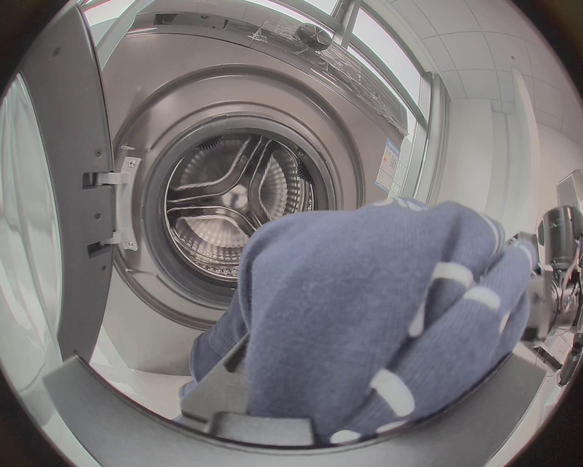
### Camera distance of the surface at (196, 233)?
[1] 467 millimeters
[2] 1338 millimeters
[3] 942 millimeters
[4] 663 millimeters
1

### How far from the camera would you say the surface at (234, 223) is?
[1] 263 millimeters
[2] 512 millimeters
2

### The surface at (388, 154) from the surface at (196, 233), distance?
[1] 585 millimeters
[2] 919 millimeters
1

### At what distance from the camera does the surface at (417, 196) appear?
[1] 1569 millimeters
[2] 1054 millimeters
1

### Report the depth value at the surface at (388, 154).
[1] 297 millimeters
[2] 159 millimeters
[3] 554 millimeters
1

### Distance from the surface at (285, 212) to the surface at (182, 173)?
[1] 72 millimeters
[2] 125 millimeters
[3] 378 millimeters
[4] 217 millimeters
3

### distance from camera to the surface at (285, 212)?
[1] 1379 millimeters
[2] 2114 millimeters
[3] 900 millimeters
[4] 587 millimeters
4

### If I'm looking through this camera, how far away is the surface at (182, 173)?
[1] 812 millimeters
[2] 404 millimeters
2

